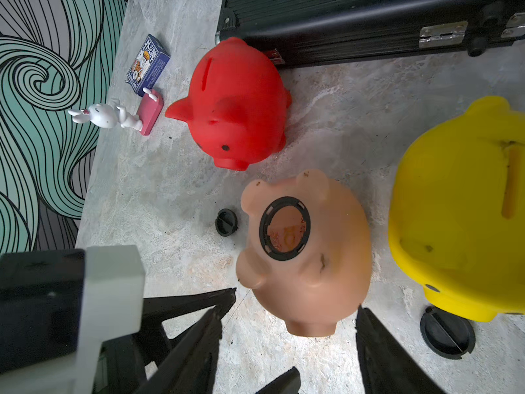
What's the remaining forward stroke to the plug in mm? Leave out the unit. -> 55
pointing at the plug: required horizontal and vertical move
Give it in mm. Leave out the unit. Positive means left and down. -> -136, 90
